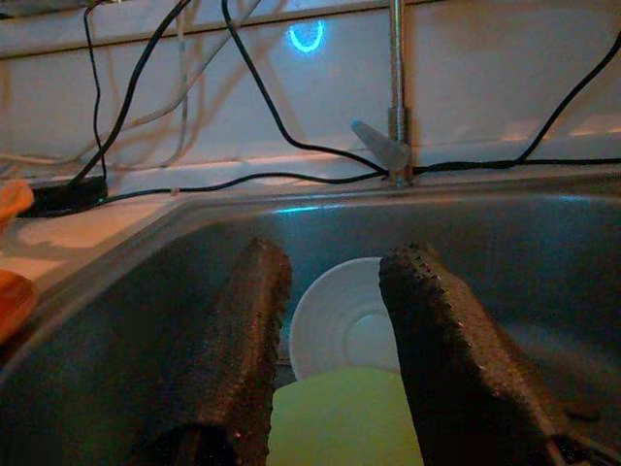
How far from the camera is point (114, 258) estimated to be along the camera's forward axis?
0.333m

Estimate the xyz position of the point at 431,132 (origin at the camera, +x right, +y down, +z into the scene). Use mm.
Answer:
(154, -122, 488)

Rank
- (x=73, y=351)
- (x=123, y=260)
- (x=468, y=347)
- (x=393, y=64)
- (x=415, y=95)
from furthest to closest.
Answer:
1. (x=415, y=95)
2. (x=393, y=64)
3. (x=123, y=260)
4. (x=73, y=351)
5. (x=468, y=347)

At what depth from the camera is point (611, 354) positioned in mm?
373

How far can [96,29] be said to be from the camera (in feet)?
1.539

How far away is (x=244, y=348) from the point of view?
0.062 m

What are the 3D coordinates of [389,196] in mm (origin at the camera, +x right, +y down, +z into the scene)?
(91, -37, 443)

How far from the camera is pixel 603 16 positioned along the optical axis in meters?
0.414

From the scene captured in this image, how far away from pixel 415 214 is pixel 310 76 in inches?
8.48

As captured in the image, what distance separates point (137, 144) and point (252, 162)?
0.167 meters

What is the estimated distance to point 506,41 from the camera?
43.7cm

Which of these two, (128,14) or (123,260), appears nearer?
(123,260)

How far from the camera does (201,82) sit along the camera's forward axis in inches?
19.40

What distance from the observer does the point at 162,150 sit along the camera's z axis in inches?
21.14

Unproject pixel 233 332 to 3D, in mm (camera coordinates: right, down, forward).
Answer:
(-13, 18, 65)

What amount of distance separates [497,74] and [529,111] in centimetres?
6.0

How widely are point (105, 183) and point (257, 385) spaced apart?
55.9 centimetres

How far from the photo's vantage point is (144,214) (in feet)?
1.501

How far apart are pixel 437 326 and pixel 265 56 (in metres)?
0.473

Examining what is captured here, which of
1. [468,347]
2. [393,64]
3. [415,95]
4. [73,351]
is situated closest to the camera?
[468,347]

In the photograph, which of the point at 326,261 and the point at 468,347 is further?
the point at 326,261

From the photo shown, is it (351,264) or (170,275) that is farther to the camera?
(351,264)

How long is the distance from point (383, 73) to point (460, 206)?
0.186m
